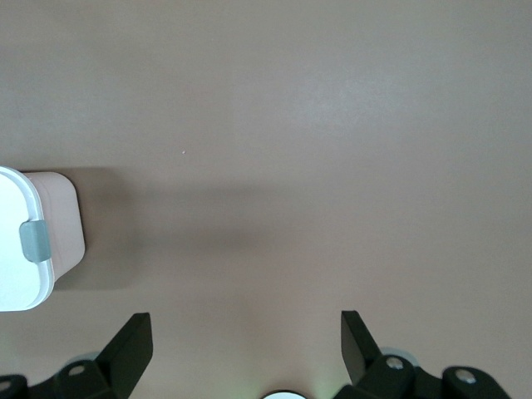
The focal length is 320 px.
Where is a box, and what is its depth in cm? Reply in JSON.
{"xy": [37, 240], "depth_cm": 49.9}
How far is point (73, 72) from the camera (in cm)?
59.7
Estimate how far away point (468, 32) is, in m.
0.544
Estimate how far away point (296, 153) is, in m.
0.602
